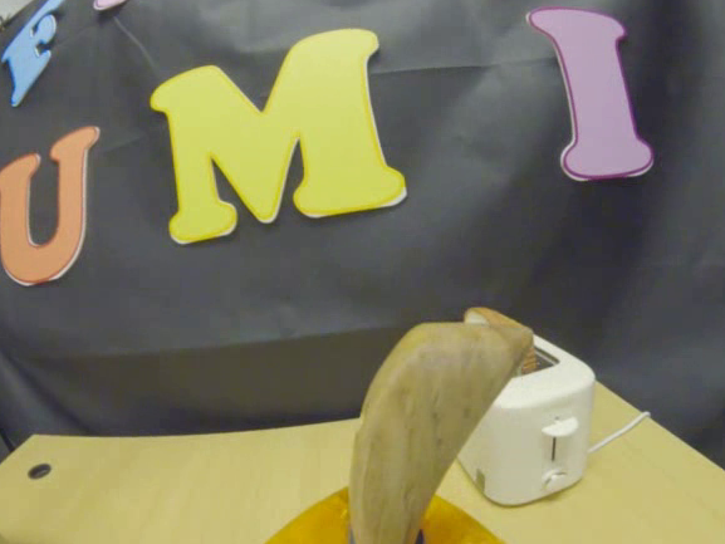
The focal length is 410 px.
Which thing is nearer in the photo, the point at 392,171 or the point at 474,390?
the point at 474,390

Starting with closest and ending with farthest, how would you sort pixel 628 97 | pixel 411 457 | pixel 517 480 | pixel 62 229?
pixel 411 457 < pixel 517 480 < pixel 628 97 < pixel 62 229

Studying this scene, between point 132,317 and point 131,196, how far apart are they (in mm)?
224

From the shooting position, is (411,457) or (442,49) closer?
(411,457)

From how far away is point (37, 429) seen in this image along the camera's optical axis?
687mm

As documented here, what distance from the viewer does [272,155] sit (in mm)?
545

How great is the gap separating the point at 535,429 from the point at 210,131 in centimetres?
59.7

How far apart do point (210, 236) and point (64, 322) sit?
36.6 cm

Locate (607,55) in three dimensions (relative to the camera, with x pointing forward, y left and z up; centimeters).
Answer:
(43.5, -33.3, 36.7)

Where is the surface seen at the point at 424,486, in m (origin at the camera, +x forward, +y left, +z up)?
(0.079, -0.014, -0.053)

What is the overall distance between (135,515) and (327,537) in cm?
50.1

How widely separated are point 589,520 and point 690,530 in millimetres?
118

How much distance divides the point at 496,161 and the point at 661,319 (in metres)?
0.385

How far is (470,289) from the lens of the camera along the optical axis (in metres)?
0.552

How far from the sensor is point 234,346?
1.943ft

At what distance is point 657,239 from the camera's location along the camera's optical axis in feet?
1.661

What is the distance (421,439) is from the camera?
0.081 metres

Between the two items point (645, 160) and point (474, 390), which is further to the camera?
point (645, 160)

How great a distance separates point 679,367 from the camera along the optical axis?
0.523 metres

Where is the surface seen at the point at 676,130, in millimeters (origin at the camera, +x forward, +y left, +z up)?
(453, -457, 268)

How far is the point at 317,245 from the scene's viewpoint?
560 millimetres

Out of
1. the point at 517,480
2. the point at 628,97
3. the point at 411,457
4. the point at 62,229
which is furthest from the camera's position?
the point at 62,229

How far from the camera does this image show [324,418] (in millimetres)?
629
